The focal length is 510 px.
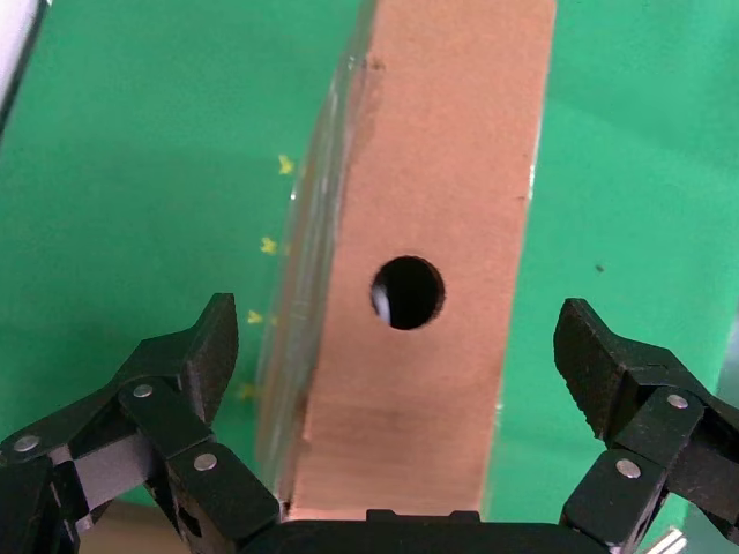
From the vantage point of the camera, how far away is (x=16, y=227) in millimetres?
345

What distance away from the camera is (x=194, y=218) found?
1.178 ft

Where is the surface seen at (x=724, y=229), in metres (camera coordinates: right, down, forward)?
(0.309, -0.042, 0.436)

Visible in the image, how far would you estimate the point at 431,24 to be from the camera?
0.443 ft

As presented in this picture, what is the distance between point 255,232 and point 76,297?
0.132 m

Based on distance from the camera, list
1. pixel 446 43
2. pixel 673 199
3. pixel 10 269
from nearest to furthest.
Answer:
1. pixel 446 43
2. pixel 10 269
3. pixel 673 199

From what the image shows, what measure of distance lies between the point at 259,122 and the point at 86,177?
0.416 ft

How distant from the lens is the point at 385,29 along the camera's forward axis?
0.133 meters

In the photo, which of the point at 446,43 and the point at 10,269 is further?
the point at 10,269

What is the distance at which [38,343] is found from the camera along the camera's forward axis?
1.138 feet

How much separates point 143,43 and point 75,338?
0.215 meters

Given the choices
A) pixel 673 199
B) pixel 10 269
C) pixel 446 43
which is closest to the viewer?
pixel 446 43

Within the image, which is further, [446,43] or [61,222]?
[61,222]

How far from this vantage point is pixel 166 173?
35.7 centimetres

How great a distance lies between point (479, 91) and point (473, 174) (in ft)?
0.074

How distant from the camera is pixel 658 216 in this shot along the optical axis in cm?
42.4

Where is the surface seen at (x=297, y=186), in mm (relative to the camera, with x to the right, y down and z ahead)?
(-52, -66, 366)

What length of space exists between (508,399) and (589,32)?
309mm

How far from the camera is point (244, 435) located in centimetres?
36.2

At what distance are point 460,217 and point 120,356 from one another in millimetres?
305

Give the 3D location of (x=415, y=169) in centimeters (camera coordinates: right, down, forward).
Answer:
(1.2, -2.9, 13.4)

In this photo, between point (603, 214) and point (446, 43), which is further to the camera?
point (603, 214)

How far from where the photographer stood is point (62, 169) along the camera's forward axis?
1.148 ft
